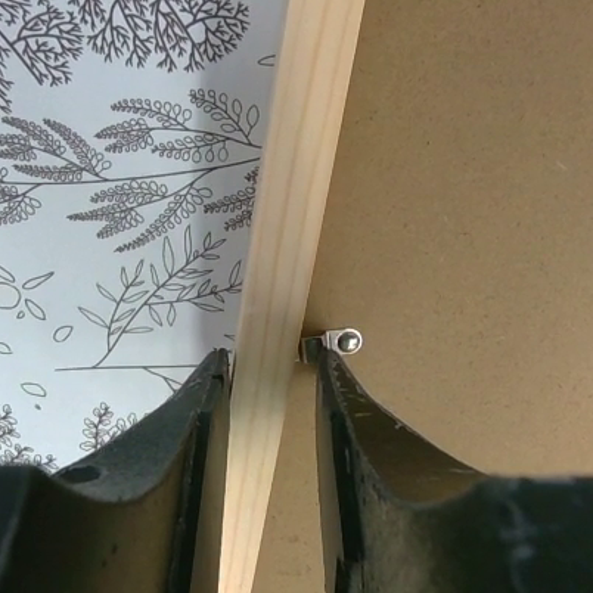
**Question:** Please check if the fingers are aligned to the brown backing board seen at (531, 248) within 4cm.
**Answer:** No

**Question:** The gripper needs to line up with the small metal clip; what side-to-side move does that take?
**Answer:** The lateral shift required before the jaws line up with the small metal clip is 2.0cm right.

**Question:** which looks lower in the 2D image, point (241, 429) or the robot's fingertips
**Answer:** In the 2D image, point (241, 429) appears lower than the robot's fingertips.

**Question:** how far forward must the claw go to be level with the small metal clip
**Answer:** The gripper's remaining advance to be level with the small metal clip is 1.0cm.

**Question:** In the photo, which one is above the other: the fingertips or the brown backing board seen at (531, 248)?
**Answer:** In the photo, the brown backing board seen at (531, 248) is above the fingertips.

